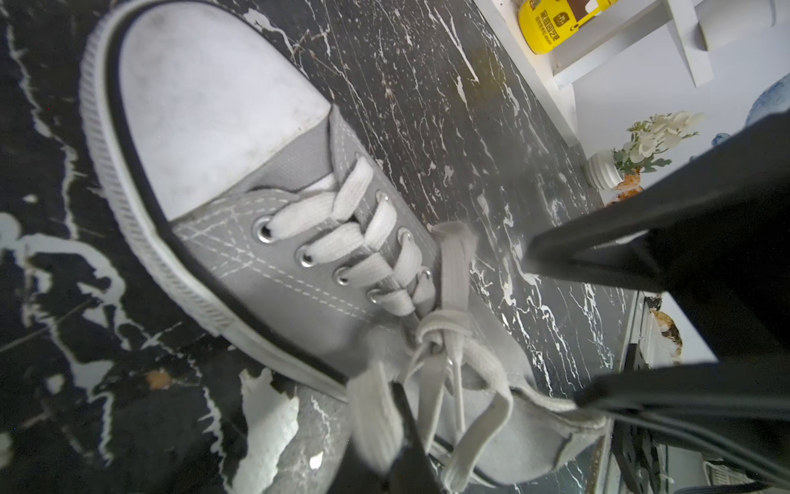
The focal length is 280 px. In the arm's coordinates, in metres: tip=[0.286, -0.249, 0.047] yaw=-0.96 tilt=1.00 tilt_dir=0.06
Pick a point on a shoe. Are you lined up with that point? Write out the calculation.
Shoe: pixel (273, 230)
Spot straight below the gripper: (341, 386)
Error right in the picture ≈ -0.043 m
Error up in the picture ≈ 0.048 m
Picture right, in the arm's axes = (cos(yaw), sin(yaw)) = (cos(-0.96), sin(-0.96)) = (0.574, -0.819)
Picture up, in the arm's axes = (-sin(yaw), cos(yaw)) = (0.819, 0.574)
Move = error right * picture right + error up * picture up = -0.043 * (0.574, -0.819) + 0.048 * (0.819, 0.574) = (0.015, 0.063) m
New position = tip + move = (0.286, -0.249) + (0.015, 0.063) = (0.301, -0.186) m
Length of the move = sqrt(0.015^2 + 0.063^2) = 0.065 m
Lined up (within 0.02 m)? 0.065 >= 0.02, so no
